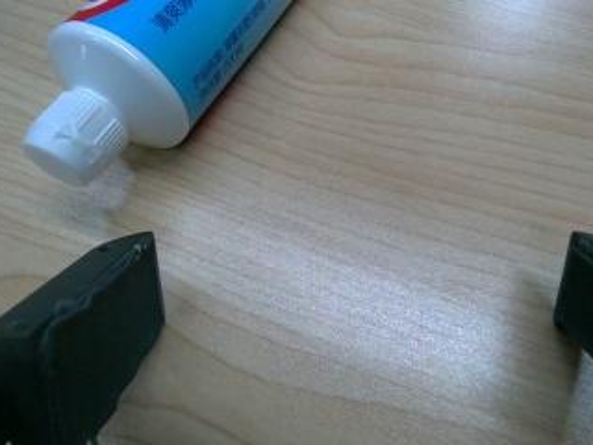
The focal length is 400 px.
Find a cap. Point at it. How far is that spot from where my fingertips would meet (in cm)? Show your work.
Where the fingertips would meet: at (353, 245), depth ≈ 11.2 cm
Cap: at (76, 138), depth ≈ 9.0 cm
Ahead = object depth - fingertip depth = 9.0 - 11.2 = -2.2 cm
Right of the fingertips ≈ -6.4 cm
Down from the fingertips ≈ -2.5 cm
Total distance = √(ahead² + right² + down²) = √((-2.2)² + (-6.4)² + (-2.5)²) = 7.2 cm
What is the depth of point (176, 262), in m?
0.11
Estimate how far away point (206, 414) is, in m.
0.09
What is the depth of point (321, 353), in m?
0.10
